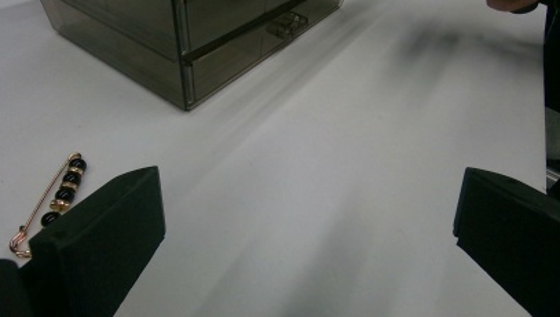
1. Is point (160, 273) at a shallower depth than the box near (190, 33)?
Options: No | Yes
Yes
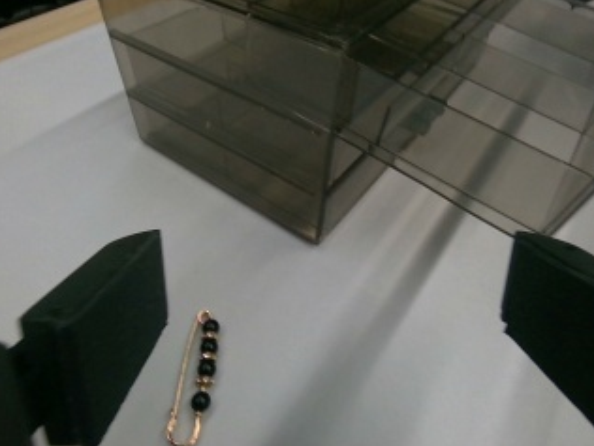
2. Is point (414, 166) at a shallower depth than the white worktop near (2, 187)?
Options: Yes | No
Yes
